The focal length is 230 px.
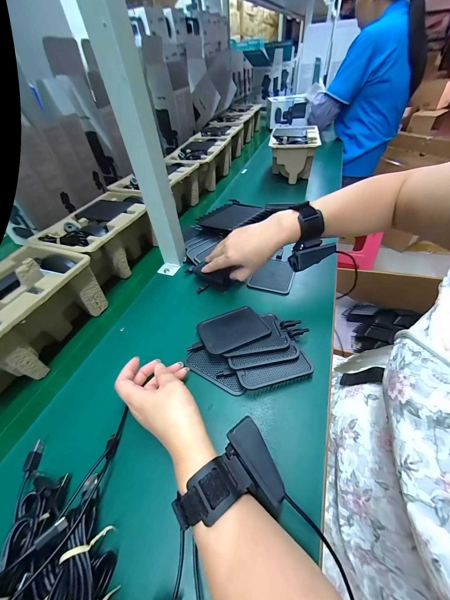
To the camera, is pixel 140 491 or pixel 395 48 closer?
pixel 140 491

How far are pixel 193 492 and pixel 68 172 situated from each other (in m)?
0.78

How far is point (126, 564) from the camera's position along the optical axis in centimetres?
20.9

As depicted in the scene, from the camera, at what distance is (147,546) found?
22.2 cm

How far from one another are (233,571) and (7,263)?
0.50 metres

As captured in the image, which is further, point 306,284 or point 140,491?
point 306,284

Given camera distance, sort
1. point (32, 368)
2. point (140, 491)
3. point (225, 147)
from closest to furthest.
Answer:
point (140, 491) → point (32, 368) → point (225, 147)

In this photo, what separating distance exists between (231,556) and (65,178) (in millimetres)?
806

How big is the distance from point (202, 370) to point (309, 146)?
669 mm

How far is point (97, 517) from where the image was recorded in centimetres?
22.6

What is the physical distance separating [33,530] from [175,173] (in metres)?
0.66

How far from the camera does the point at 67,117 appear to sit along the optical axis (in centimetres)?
62.1

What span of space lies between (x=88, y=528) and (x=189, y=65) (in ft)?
5.03

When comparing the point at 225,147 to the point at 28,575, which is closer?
the point at 28,575

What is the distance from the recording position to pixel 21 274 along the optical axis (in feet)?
1.20

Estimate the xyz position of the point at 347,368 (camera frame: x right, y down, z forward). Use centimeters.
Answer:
(19.7, 11.0, 37.2)

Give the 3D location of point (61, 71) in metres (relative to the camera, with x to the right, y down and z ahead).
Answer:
(-0.432, -0.602, 0.610)

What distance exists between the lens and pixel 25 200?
0.53m

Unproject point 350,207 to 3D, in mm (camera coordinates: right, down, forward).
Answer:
(184, -135, 339)

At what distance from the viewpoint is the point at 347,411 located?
0.31 meters

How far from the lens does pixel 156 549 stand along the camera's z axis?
22.2cm

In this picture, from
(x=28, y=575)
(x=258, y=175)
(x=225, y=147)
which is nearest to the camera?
(x=28, y=575)

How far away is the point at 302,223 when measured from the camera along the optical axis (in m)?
0.33
